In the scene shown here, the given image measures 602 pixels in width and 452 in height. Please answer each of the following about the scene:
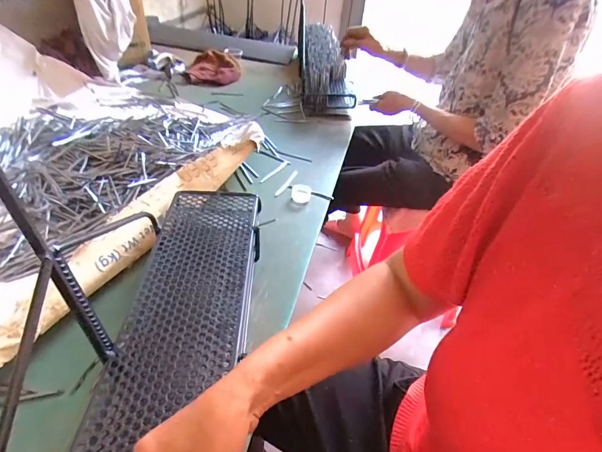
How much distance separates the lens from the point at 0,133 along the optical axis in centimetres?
81.3

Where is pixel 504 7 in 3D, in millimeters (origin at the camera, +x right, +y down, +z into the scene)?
(416, -446, 739)

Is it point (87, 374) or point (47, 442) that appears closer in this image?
point (47, 442)

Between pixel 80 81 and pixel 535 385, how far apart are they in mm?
1270

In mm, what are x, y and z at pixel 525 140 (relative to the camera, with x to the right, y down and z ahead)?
(146, -55, 233)

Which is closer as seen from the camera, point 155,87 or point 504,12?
point 504,12

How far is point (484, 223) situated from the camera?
0.256m

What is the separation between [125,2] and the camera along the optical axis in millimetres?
1125

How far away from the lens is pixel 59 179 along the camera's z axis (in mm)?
717

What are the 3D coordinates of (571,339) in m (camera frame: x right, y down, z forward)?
(0.152, 0.064, 0.198)

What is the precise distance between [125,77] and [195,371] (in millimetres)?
1150

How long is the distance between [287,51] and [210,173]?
3.615 ft

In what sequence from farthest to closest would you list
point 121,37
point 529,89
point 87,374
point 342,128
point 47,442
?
1. point 121,37
2. point 342,128
3. point 529,89
4. point 87,374
5. point 47,442

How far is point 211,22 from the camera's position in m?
2.149

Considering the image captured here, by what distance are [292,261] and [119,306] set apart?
0.286 m

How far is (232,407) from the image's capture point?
0.835 feet

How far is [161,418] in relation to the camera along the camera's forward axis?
0.341 metres

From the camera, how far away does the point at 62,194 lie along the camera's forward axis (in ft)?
2.233

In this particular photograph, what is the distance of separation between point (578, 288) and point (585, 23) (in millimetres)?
726

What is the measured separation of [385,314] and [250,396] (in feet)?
0.515

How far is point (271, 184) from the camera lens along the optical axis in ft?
2.623

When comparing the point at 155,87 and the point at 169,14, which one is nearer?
the point at 155,87

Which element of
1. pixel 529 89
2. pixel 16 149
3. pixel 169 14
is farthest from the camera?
pixel 169 14
